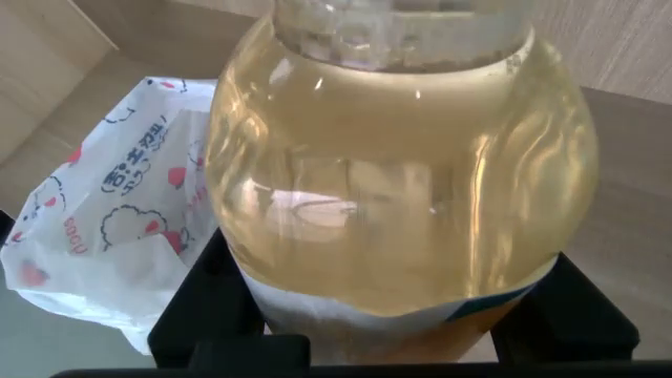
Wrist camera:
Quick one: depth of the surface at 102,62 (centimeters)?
64.5
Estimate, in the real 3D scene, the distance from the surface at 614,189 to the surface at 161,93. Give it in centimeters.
48.3
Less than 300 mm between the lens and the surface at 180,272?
no
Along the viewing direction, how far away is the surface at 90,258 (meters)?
0.396
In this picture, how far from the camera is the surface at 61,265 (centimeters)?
36.5
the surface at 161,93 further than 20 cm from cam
yes
